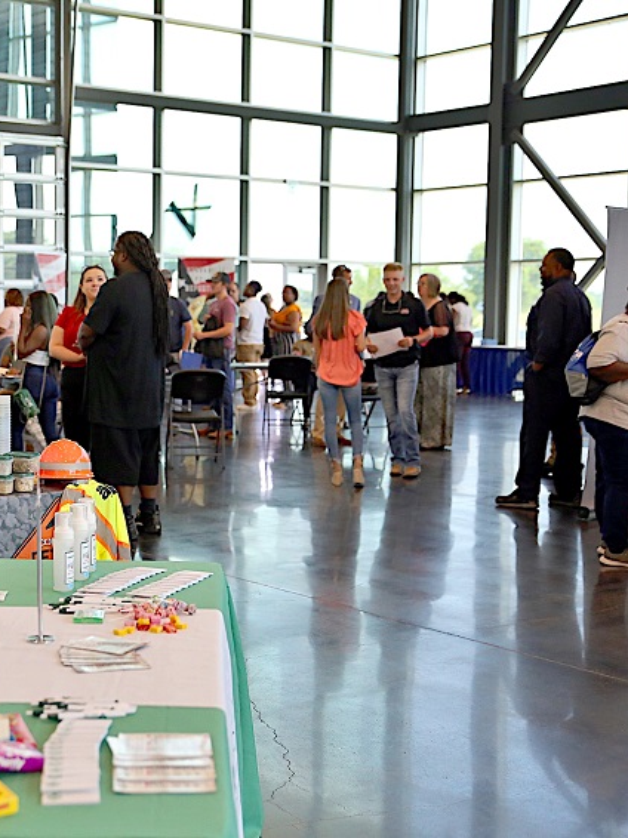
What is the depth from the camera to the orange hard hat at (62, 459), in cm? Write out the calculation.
Opposite edges: (39, 459), (90, 459)
Actual size parallel to the image plane ≈ 16.5 cm
Size in the image = 90 - 39 = 51 px
Focal length ≈ 1200 px
Distance from the camera = focal length × actual size / size in the image = 1200 × 16.5 / 51 = 388.2 cm
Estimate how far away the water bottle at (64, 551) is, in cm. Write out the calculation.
Opposite edges: (64, 511), (64, 592)
Actual size parallel to the image plane ≈ 17.0 cm
Size in the image = 592 - 511 = 81 px
Distance from the camera = focal length × actual size / size in the image = 1200 × 17.0 / 81 = 251.9 cm
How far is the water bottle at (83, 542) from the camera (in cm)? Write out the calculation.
Opposite edges: (80, 497), (90, 575)
Actual size parallel to the image plane ≈ 17.1 cm
Size in the image = √((90 - 80)² + (575 - 497)²) = 79 px
Distance from the camera = focal length × actual size / size in the image = 1200 × 17.1 / 79 = 259.7 cm
